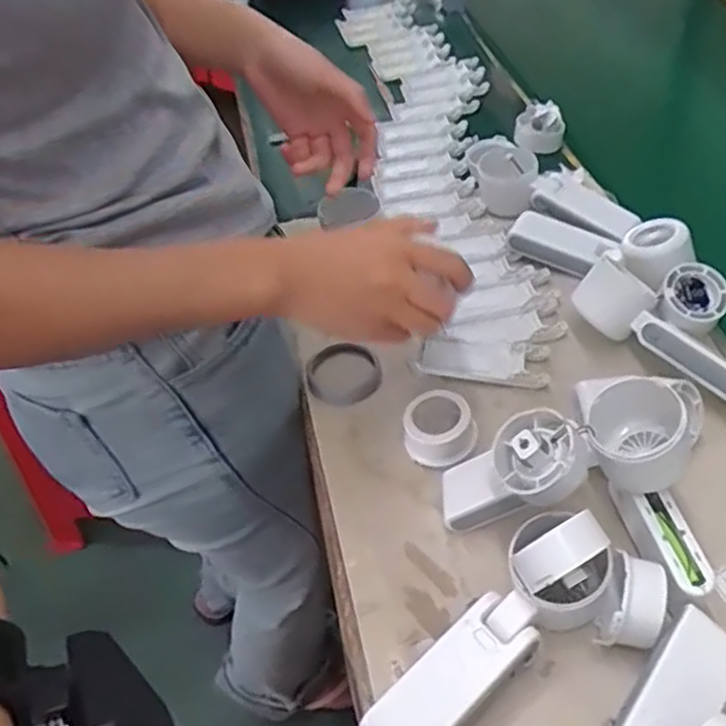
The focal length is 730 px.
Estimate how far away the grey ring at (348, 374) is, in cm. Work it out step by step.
Edge pixels: (304, 374), (382, 374)
Actual size ≈ 6.1 cm
Size in pixels = 382 − 304 = 78 px
Distance = focal length × actual size ÷ size in pixels = 730 × 6.1 ÷ 78 = 57.1 cm
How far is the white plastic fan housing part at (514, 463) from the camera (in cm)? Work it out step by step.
Edge pixels: (442, 492), (590, 447)
Actual size ≈ 9.8 cm
Size in pixels = √((590 − 442)² + (492 − 447)²) = 155 px
Distance = focal length × actual size ÷ size in pixels = 730 × 9.8 ÷ 155 = 46.2 cm
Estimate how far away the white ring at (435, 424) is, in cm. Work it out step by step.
Edge pixels: (439, 389), (439, 468)
Actual size ≈ 5.7 cm
Size in pixels = 468 − 389 = 79 px
Distance = focal length × actual size ÷ size in pixels = 730 × 5.7 ÷ 79 = 52.7 cm
